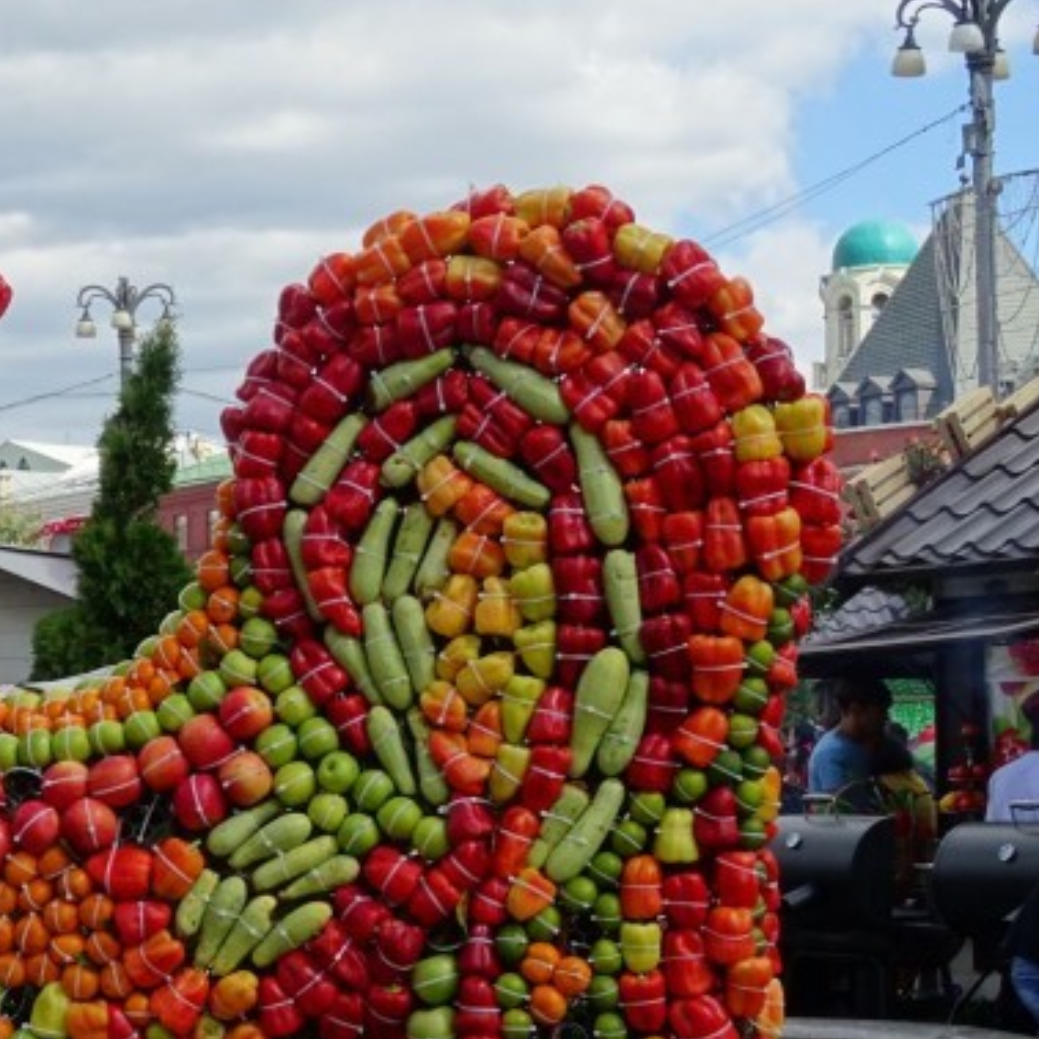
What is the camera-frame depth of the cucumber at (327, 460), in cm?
464.5
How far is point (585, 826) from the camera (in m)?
4.45
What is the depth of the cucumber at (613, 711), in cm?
443.4
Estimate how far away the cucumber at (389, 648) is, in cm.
458.2
